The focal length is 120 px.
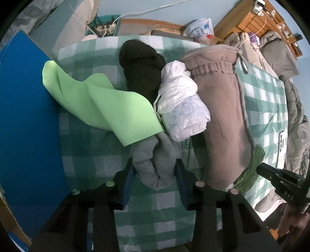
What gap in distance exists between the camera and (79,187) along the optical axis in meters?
0.127

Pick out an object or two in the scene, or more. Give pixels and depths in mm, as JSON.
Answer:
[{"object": "grey rolled sock", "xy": [155, 163], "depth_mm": 109}, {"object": "brown fleece roll", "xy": [221, 108], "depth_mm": 110}, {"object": "green checked tablecloth", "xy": [87, 155], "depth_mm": 131}, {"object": "light green cloth", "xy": [101, 102], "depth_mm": 107}]

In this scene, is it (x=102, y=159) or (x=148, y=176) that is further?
(x=102, y=159)

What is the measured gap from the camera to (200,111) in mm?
102

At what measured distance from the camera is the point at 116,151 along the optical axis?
13.8 centimetres

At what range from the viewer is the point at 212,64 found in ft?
0.339

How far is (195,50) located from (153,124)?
0.309ft

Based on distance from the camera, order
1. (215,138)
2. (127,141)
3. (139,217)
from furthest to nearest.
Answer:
(139,217) → (215,138) → (127,141)

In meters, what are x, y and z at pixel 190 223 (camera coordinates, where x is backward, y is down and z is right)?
(-0.157, 0.167, 0.064)

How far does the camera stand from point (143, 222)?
143mm

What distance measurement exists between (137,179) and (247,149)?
0.567ft

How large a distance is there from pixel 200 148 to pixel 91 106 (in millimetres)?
152

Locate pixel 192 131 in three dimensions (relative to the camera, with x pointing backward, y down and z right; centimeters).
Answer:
(-10.5, 0.1, 3.5)

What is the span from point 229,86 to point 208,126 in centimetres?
5.5

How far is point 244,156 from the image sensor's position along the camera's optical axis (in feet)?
0.471

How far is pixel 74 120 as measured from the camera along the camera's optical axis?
12.8cm

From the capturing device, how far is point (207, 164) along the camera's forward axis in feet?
0.458

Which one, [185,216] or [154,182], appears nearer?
[154,182]
